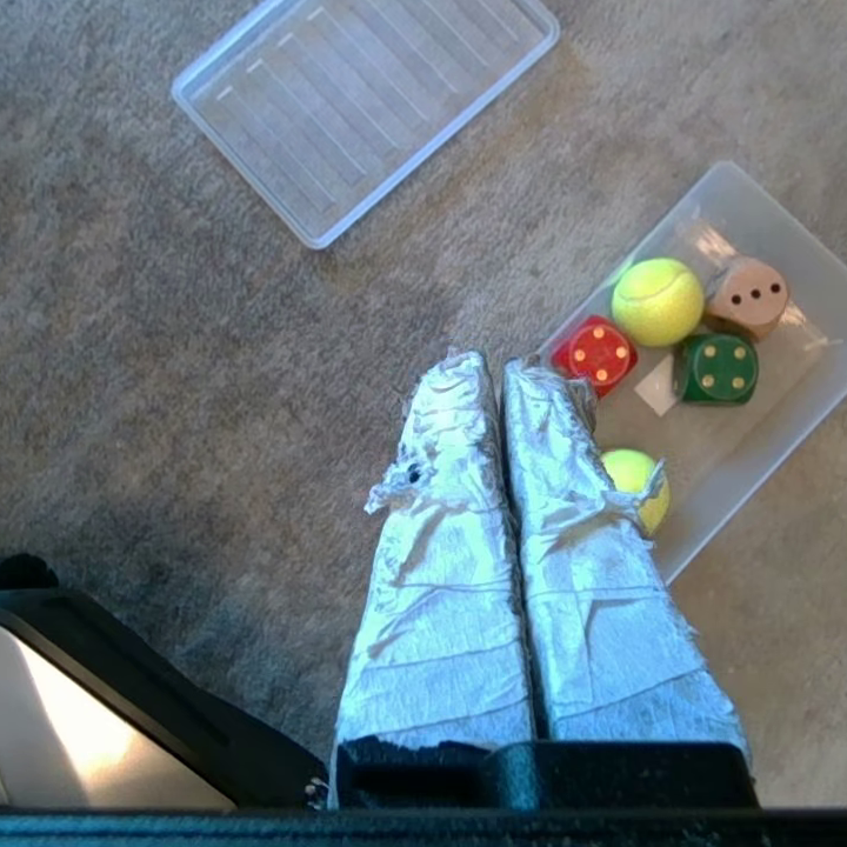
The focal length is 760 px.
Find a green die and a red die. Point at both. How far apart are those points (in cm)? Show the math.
Green die: at (717, 368), depth ≈ 54.4 cm
Red die: at (597, 354), depth ≈ 54.5 cm
Offset across the image ≈ 8.8 cm
Depth offset = 54.5 - 54.4 = 0.1 cm
Straight-line distance = √(offset across the image² + depth offset²) = √(8.8² + 0.1²) = 8.8 cm
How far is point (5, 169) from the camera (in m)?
0.616
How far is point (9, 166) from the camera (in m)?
0.616
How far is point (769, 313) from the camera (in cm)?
54.4
